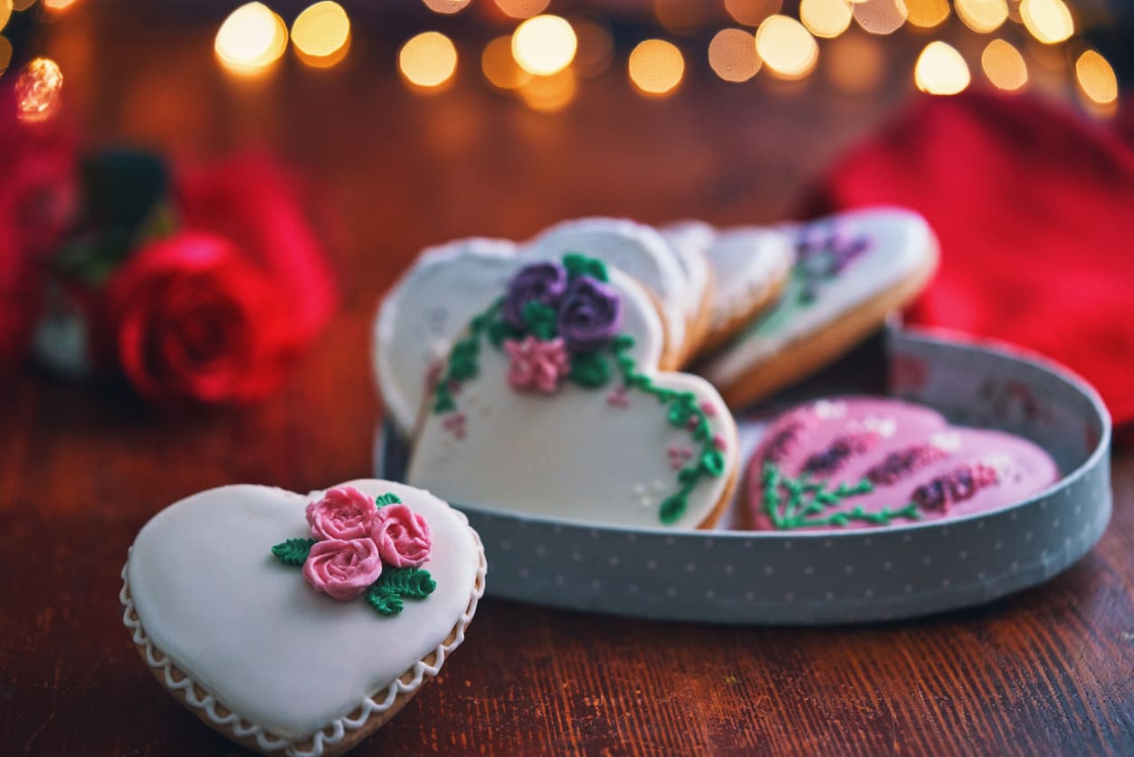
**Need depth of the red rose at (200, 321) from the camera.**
about 52.9 centimetres

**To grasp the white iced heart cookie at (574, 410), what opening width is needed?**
about 7.6 centimetres

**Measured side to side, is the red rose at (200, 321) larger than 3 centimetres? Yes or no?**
yes

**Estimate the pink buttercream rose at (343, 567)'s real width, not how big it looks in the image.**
about 1.7 centimetres

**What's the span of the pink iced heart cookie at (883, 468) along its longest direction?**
about 7.8 centimetres

